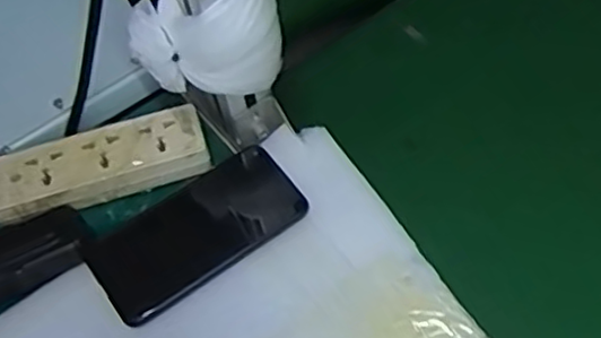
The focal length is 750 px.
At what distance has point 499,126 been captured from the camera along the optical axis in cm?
70.9

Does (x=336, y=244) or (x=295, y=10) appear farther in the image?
(x=295, y=10)

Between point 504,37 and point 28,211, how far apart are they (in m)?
0.44

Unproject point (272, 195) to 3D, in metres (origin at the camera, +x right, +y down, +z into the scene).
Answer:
(-0.025, 0.023, 0.679)

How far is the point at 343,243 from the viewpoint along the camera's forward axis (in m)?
0.55

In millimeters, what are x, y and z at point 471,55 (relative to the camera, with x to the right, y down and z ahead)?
(160, -105, 699)

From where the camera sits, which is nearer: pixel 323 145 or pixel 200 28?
pixel 200 28

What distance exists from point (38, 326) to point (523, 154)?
1.486ft

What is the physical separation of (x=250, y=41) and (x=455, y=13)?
0.27 m

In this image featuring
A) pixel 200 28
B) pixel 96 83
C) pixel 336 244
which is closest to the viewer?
pixel 200 28

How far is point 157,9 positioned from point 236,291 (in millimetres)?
203

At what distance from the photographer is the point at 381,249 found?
21.56 inches

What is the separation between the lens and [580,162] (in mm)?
713

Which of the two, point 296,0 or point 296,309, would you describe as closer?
point 296,309

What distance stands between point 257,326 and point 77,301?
0.439ft

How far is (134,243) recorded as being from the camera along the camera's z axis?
26.85 inches

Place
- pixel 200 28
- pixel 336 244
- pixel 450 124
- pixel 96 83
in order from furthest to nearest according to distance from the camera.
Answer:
pixel 450 124
pixel 96 83
pixel 336 244
pixel 200 28

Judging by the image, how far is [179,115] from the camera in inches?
24.16

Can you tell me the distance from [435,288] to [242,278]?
139 millimetres

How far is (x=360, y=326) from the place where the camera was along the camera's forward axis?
1.707 ft

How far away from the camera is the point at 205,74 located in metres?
0.52

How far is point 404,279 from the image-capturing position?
21.09 inches

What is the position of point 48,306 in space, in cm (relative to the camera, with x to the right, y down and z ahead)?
(-18.3, 10.0, 55.4)
